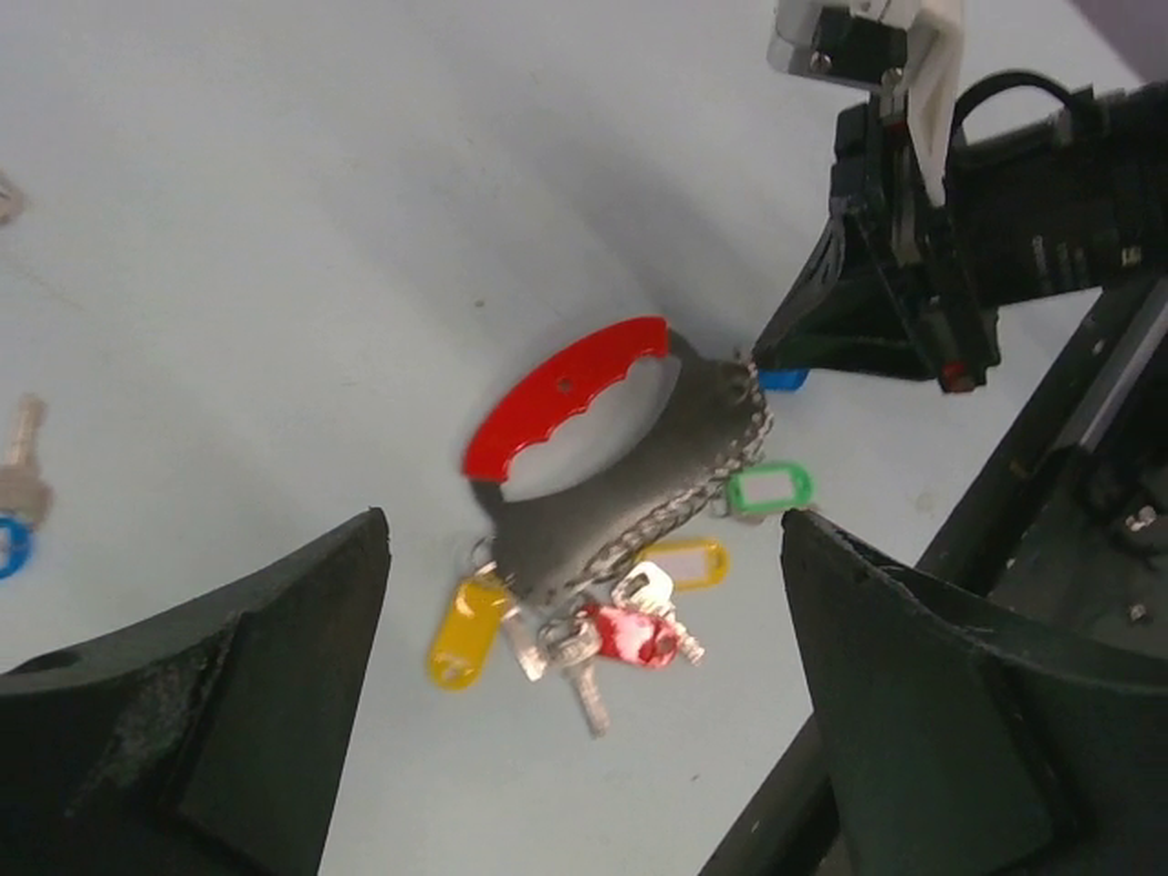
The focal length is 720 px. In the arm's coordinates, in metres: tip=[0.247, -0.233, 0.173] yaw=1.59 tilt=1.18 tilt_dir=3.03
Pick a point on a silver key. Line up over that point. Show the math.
Silver key: at (26, 497)
Going straight down, the gripper lands at: (472, 589)
Offset right in the image ≈ -0.164 m
Offset up in the image ≈ 0.030 m
Image right, in the arm's axes = (cos(yaw), sin(yaw)) = (cos(1.59), sin(1.59)) = (-0.019, 1.000)
Image up, in the arm's axes = (-sin(yaw), cos(yaw)) = (-1.000, -0.019)
Move = offset right × image right + offset up × image up = -0.164 × (-0.019, 1.000) + 0.030 × (-1.000, -0.019) = (-0.027, -0.165) m
New position = tip + move = (0.247, -0.233) + (-0.027, -0.165) = (0.220, -0.398) m
Length of the move = √((-0.027)² + (-0.165)²) = 0.167 m
Lined up already (within 0.02 m)? 0.167 ≥ 0.02, so no
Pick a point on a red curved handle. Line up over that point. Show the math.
Red curved handle: at (561, 387)
Going straight down, the gripper lands at: (472, 589)
Offset right in the image ≈ 0.037 m
Offset up in the image ≈ 0.091 m
Image right, in the arm's axes = (cos(yaw), sin(yaw)) = (cos(1.59), sin(1.59)) = (-0.019, 1.000)
Image up, in the arm's axes = (-sin(yaw), cos(yaw)) = (-1.000, -0.019)
Move = offset right × image right + offset up × image up = 0.037 × (-0.019, 1.000) + 0.091 × (-1.000, -0.019) = (-0.092, 0.035) m
New position = tip + move = (0.247, -0.233) + (-0.092, 0.035) = (0.155, -0.198) m
Length of the move = √((-0.092)² + 0.035²) = 0.098 m
Lined up already (within 0.02 m)? 0.098 ≥ 0.02, so no
